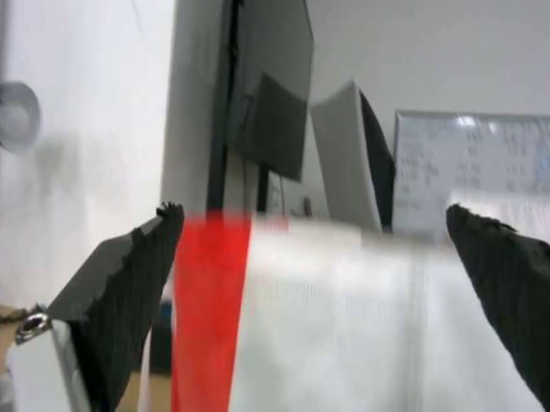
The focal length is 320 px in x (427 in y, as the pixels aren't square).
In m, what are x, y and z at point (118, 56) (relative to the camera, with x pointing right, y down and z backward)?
(-0.424, -0.303, -0.890)

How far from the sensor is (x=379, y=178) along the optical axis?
168.6 cm

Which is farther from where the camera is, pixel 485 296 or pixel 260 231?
pixel 260 231

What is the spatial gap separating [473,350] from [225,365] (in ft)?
0.390

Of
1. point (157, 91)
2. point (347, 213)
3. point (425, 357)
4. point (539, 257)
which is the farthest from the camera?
point (347, 213)

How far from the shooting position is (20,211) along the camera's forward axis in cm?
95.3

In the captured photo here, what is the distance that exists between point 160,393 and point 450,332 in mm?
606

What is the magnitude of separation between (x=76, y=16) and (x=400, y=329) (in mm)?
1084

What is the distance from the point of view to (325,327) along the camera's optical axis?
0.507 ft

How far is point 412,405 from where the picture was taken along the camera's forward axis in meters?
0.142

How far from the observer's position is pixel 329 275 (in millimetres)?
158

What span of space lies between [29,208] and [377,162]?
1.441 meters

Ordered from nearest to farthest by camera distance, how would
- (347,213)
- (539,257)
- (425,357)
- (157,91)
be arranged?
(539,257) < (425,357) < (157,91) < (347,213)

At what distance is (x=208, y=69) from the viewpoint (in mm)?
1036

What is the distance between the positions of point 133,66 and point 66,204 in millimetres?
347

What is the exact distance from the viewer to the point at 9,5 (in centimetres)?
98.2

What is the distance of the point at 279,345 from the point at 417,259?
74 mm

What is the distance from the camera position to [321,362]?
0.153m

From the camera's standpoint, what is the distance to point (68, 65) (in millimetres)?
929

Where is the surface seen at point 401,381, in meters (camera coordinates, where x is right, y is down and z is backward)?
(0.059, 0.062, -0.145)

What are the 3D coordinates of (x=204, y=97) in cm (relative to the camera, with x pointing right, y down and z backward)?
(-22.0, -25.6, -102.5)

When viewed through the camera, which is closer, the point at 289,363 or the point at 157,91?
the point at 289,363

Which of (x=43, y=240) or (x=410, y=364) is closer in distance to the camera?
(x=410, y=364)
